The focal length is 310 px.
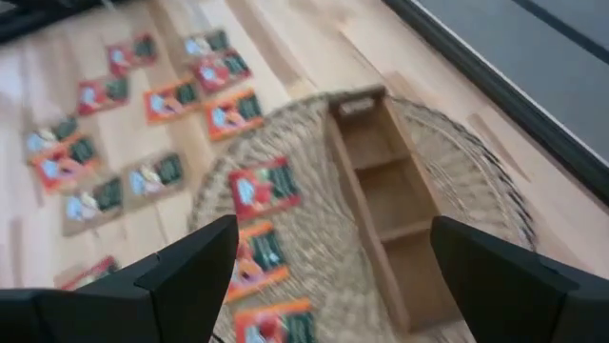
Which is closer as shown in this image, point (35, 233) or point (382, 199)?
point (382, 199)

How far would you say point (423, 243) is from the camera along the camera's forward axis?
0.300 metres

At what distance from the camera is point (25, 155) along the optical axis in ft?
1.427

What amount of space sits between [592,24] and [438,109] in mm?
1820

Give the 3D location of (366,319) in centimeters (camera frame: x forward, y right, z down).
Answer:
(30.1, 6.0, 14.3)

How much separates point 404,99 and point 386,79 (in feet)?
0.140

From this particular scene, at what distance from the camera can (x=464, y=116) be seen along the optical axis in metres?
0.400

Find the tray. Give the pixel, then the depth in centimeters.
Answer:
[385,186], 34.3 centimeters

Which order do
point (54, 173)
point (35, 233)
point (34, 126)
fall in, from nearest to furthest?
point (35, 233) → point (54, 173) → point (34, 126)

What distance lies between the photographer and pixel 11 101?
0.486 metres

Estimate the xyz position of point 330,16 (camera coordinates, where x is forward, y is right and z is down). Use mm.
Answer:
(509, 41, -259)

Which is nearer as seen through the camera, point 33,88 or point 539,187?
point 539,187

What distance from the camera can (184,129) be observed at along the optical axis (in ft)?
1.416

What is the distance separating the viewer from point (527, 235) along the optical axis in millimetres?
324

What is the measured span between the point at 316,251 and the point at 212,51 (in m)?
0.359

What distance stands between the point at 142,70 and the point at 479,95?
504mm

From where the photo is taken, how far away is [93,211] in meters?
0.382

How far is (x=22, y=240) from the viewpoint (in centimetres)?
37.6
